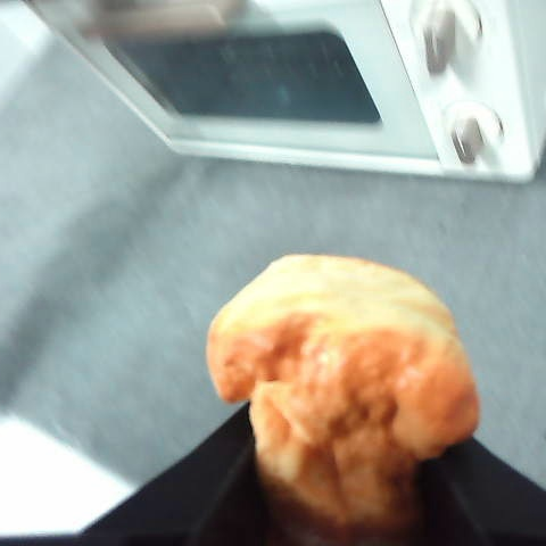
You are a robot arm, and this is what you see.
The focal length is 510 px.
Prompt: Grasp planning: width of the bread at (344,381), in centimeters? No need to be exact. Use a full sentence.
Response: To fit around the bread at (344,381), the fingers should spread 4cm.

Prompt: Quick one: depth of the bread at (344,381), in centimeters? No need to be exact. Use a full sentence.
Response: In this image, the depth of the bread at (344,381) is roughly 8cm.

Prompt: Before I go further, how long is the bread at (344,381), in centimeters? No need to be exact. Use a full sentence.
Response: In the real world, the longest dimension of the bread at (344,381) is about 5cm.

